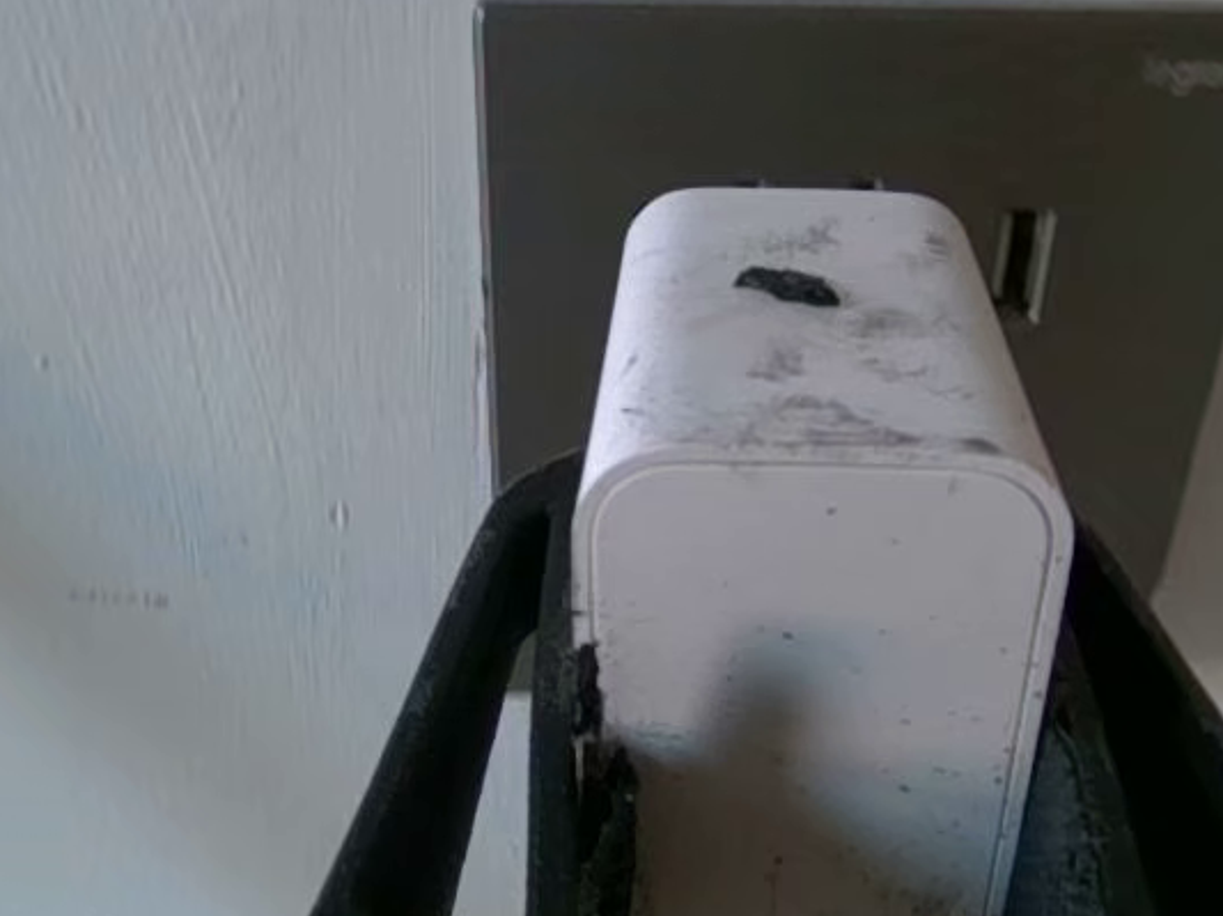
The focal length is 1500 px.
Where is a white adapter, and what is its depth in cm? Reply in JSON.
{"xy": [822, 517], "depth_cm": 8.8}
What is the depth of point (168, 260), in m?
0.174
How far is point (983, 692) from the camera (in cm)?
9.4
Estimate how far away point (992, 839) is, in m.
0.101
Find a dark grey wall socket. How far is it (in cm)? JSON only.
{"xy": [1068, 115], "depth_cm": 16.4}
